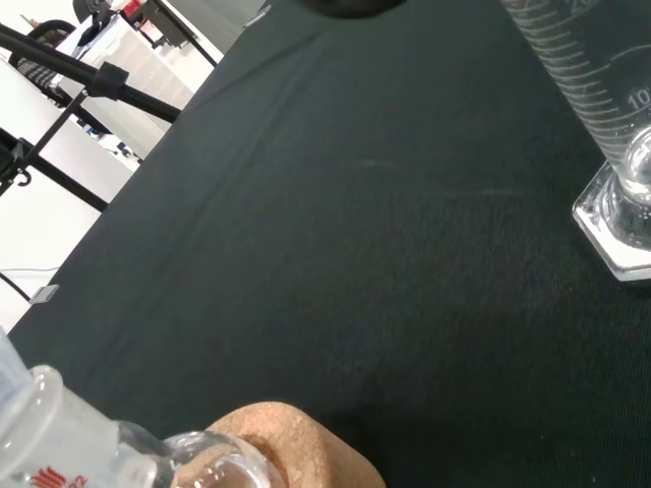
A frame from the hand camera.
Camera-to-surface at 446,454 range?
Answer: 16.7 cm
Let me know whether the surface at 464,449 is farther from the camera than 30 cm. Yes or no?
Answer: no
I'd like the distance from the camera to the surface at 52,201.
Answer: 271.4 cm
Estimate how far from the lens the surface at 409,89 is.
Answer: 33.5 cm
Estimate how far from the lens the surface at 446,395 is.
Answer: 18.0 cm
